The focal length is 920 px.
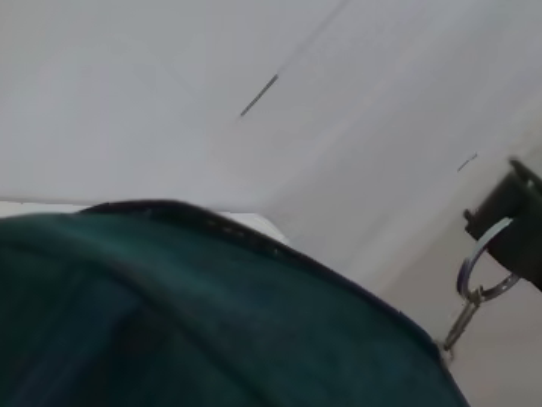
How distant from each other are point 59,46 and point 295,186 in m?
0.468

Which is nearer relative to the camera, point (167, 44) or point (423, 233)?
point (167, 44)

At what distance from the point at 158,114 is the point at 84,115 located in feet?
0.236

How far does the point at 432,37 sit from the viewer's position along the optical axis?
86.5cm

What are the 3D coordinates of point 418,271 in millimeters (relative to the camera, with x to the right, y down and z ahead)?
(279, 129, 1735)

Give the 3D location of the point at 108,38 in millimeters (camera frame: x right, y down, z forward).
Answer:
(-93, -94, 533)

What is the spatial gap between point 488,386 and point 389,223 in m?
0.505

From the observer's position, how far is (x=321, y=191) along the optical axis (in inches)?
40.11

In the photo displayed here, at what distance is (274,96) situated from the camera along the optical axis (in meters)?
0.738

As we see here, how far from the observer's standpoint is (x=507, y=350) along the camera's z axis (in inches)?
66.17

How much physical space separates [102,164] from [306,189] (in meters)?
0.369

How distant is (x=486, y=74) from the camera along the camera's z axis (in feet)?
3.565

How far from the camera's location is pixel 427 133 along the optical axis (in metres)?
1.117

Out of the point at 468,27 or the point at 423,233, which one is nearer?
the point at 468,27

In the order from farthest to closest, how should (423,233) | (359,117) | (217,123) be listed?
(423,233)
(359,117)
(217,123)

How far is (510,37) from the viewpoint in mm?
1031

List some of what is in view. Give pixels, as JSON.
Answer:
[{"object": "zipper ring", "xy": [482, 282]}]

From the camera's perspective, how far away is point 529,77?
4.036 ft
